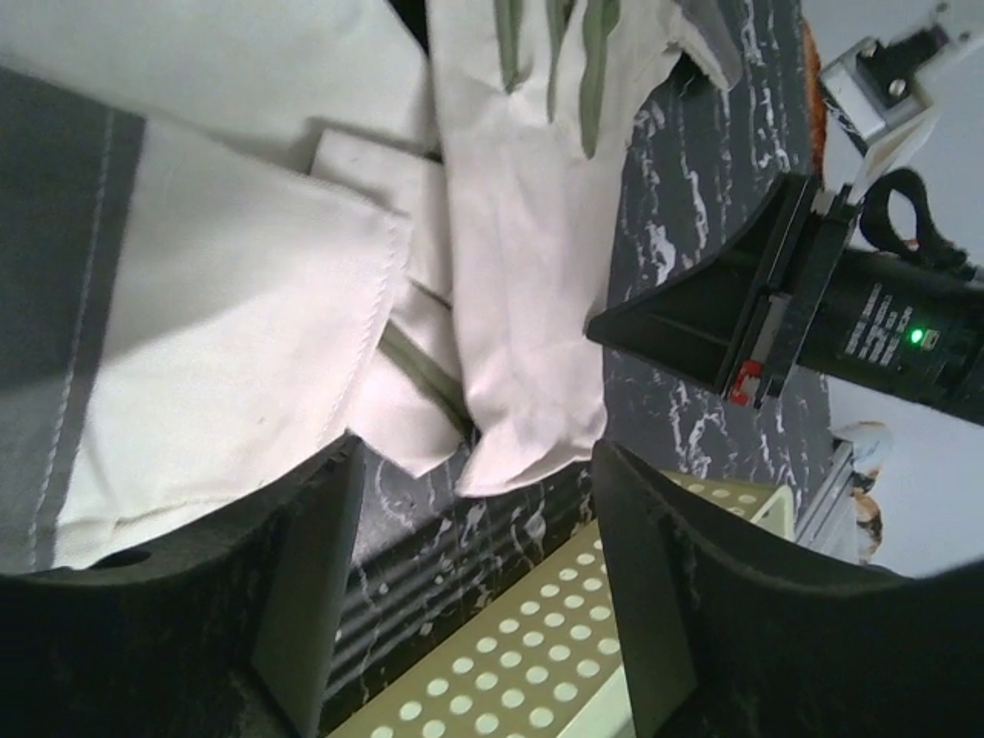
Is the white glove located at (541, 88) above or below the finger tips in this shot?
The white glove located at (541, 88) appears above the finger tips in the shot.
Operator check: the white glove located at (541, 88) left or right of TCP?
Right.
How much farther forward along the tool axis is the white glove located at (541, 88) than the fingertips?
Roughly 18.5 centimetres ahead of the tips.
